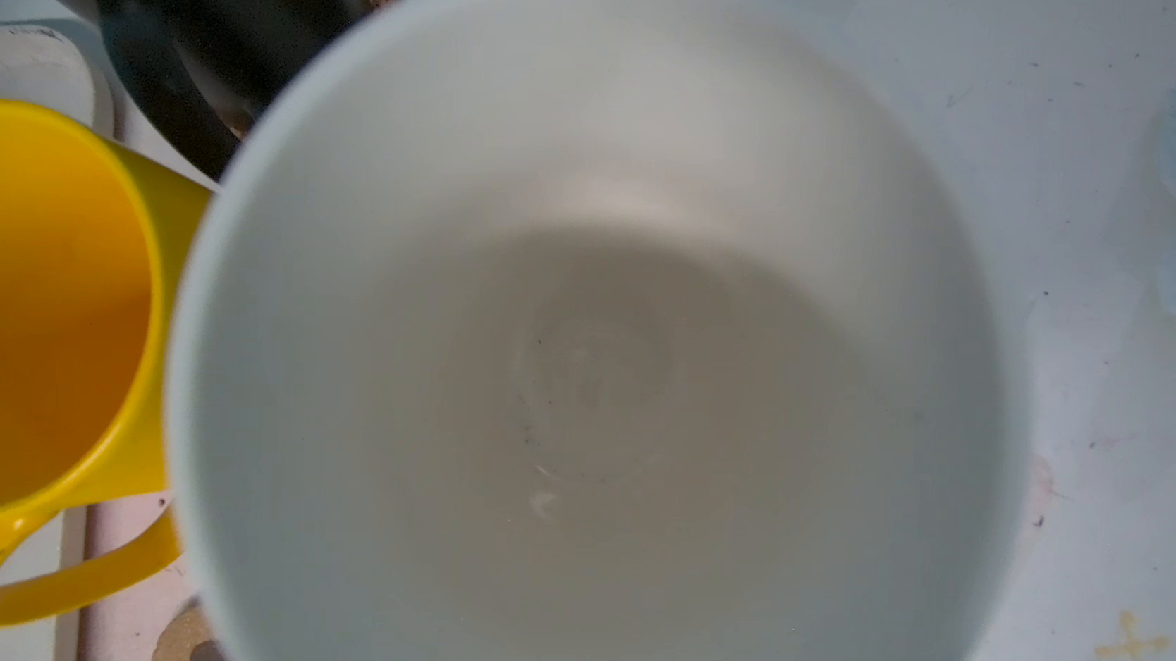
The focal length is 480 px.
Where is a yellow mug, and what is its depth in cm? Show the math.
Location: (46, 225)
Edges: (53, 112), (53, 614)
Size in pixels = 614 - 112 = 502 px
True size: about 12.3 cm
Depth = focal length * true size / size in pixels = 480 * 12.3 / 502 = 11.8 cm
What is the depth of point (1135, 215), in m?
0.19
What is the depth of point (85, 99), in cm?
21.5
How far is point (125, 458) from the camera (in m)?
0.10
